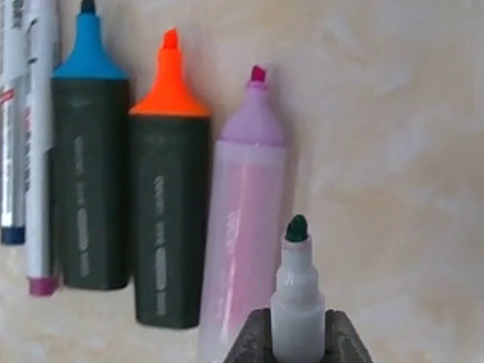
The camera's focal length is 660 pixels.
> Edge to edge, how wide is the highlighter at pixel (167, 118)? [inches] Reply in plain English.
I'd say 1.0 inches.
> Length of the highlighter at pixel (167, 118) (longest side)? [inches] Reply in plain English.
About 3.9 inches.
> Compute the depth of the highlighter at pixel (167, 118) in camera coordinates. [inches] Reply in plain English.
Its depth is about 8.5 inches.
